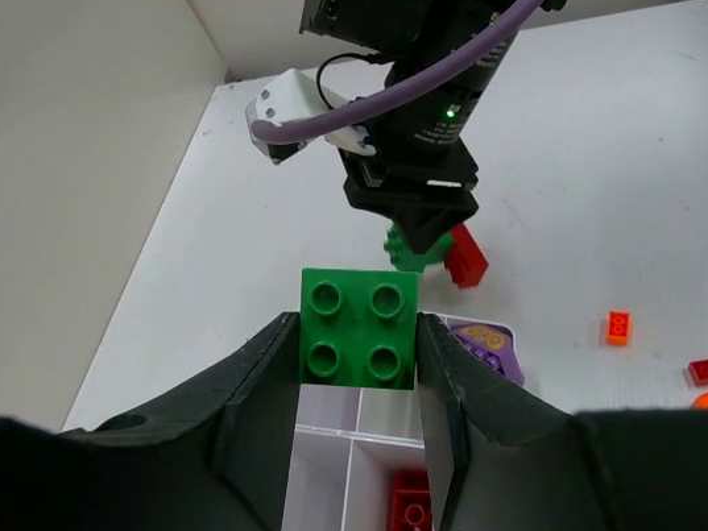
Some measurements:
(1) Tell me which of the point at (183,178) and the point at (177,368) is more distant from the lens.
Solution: the point at (183,178)
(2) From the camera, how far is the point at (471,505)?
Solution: 0.060 m
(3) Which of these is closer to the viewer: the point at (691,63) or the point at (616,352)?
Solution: the point at (616,352)
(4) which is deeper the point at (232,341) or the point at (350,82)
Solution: the point at (350,82)
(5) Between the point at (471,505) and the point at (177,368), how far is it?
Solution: 0.539 m
